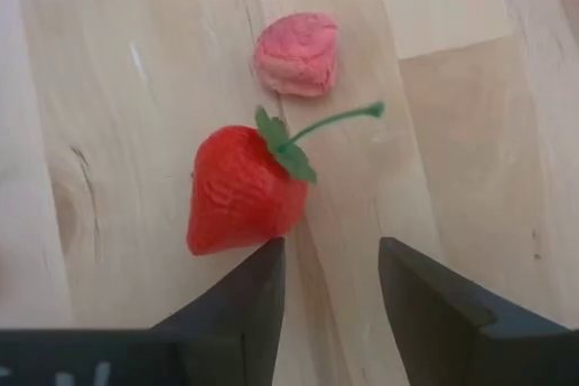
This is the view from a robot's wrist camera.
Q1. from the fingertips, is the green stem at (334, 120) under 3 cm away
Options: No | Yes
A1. No

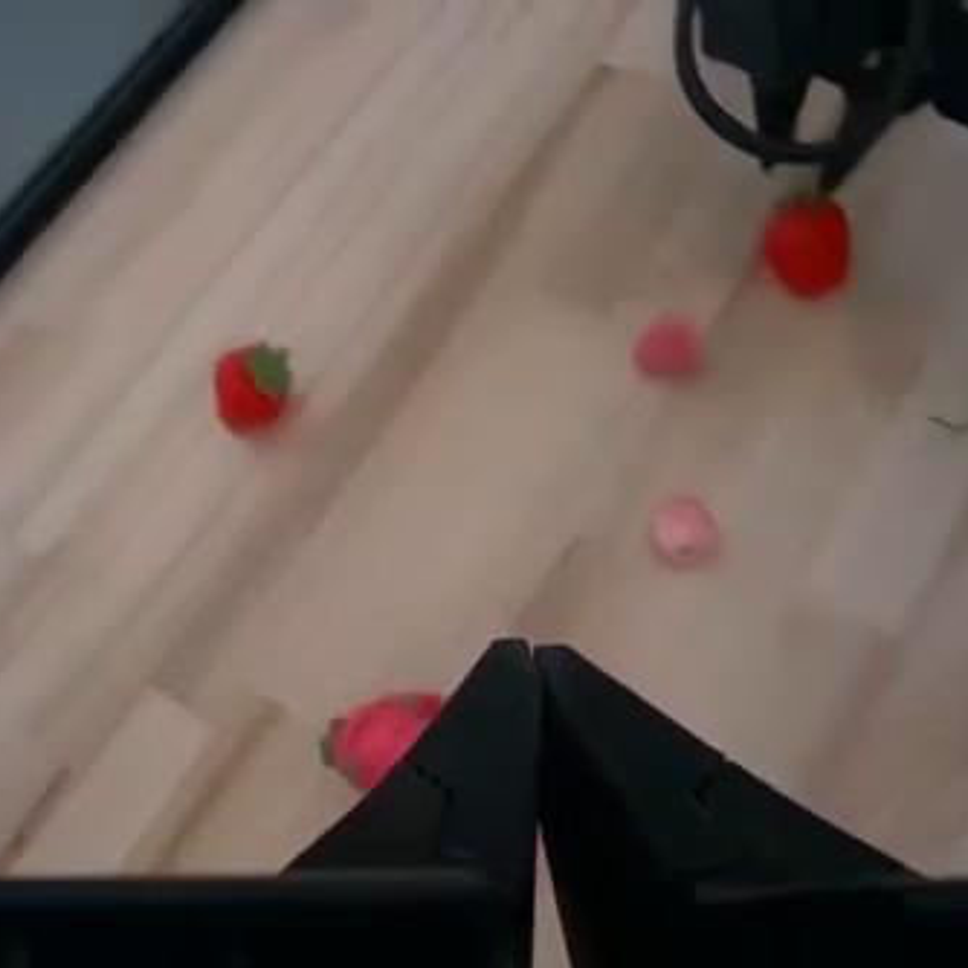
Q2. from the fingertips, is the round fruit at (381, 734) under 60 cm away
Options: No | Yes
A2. Yes

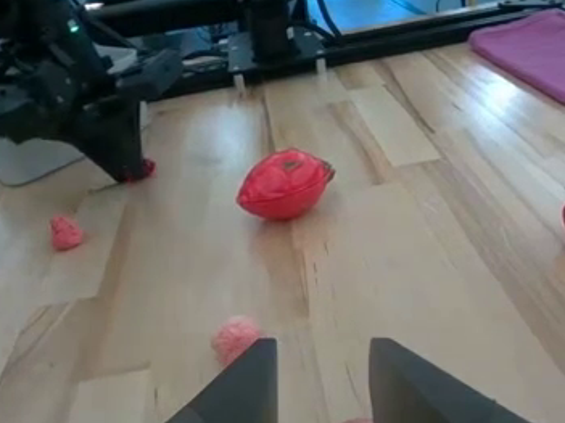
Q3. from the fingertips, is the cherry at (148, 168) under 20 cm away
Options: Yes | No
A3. No

